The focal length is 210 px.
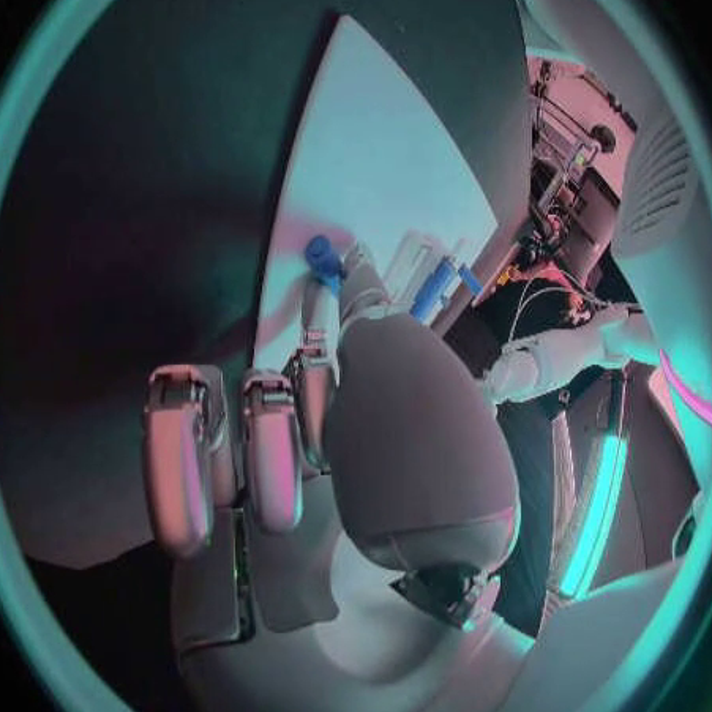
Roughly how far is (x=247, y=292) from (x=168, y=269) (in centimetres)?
4.0

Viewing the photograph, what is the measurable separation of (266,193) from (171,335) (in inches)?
2.70

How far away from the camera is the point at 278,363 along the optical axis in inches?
5.88

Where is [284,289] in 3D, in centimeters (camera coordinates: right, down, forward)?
(-3.8, -2.9, 10.8)

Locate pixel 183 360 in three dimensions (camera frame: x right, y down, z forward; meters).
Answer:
(-0.092, 0.003, 0.092)

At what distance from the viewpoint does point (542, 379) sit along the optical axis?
1.173 ft

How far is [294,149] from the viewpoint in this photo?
63 millimetres

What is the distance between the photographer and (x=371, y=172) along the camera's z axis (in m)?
0.092

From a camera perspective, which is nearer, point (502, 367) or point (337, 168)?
point (337, 168)

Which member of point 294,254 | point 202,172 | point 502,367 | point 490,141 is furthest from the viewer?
point 502,367

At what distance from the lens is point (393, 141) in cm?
8.6

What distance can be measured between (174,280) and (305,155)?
0.218 feet

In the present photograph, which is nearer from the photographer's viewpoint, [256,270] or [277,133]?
[277,133]

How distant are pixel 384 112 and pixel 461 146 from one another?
88mm

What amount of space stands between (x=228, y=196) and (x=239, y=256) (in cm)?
2.3

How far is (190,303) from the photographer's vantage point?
0.250 ft

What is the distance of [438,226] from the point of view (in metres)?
0.173

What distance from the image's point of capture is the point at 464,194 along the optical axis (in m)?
0.167

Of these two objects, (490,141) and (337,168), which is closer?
(337,168)

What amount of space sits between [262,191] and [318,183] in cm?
2.5

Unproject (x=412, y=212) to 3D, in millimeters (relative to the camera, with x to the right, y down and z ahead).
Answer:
(41, -83, 136)

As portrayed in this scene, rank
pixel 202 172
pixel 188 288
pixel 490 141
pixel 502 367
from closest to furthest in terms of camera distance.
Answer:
pixel 202 172 < pixel 188 288 < pixel 490 141 < pixel 502 367

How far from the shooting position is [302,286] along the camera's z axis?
0.382 ft
